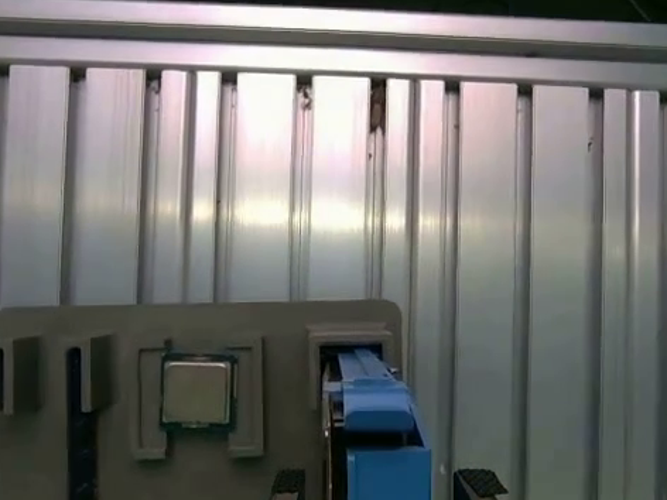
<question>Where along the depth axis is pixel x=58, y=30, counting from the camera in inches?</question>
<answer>12.1 in</answer>
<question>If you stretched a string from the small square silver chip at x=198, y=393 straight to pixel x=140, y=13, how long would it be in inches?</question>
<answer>7.9 in</answer>
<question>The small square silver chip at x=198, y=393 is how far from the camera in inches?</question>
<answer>10.6 in</answer>
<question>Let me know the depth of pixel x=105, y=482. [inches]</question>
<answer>10.9 in</answer>
